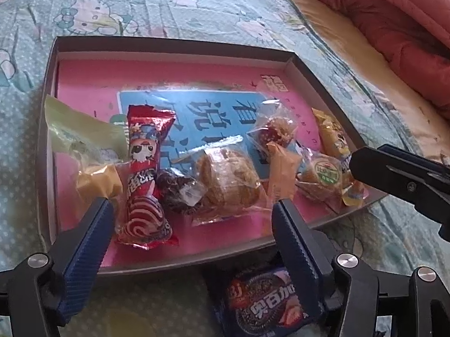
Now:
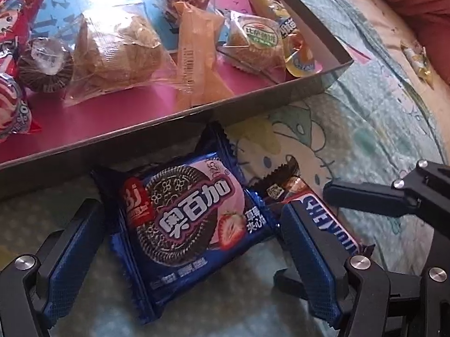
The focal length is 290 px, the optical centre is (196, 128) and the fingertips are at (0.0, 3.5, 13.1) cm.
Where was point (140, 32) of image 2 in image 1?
[248, 175]
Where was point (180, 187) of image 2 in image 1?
[266, 287]
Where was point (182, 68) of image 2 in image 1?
[272, 200]
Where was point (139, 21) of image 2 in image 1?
[246, 163]
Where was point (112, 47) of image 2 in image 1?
[230, 187]
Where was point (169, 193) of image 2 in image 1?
[259, 290]
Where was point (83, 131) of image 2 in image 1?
[203, 243]
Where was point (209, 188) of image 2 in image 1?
[283, 288]
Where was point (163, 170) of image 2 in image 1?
[257, 276]
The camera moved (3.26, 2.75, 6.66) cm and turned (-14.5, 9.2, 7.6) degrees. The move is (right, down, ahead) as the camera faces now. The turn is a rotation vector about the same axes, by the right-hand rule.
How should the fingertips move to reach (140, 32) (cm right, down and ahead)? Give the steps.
In image 1: (248, 175)
Lens distortion: too large to triangulate
Depth ≈ 14.1 cm
Right of the camera ≈ -2.8 cm
Down from the camera ≈ -4.9 cm
Offset = (right, down, depth) - fingertips = (-2.8, -4.9, 14.1) - (0.0, 3.5, 13.1) = (-2.8, -8.4, 1.0) cm
Between the fingers? no
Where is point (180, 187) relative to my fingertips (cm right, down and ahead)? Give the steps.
In image 1: (266, 287)
Lens distortion: too large to triangulate
Depth ≈ 11.5 cm
Right of the camera = (x - centre x) × depth / focal length = (180 - 196) × 11.5 / 290 = -0.6 cm
Down from the camera = (y - centre y) × depth / focal length = (187 - 128) × 11.5 / 290 = 2.3 cm
Offset = (right, down, depth) - fingertips = (-0.6, 2.3, 11.5) - (0.0, 3.5, 13.1) = (-0.6, -1.2, -1.6) cm
Between the fingers? maybe
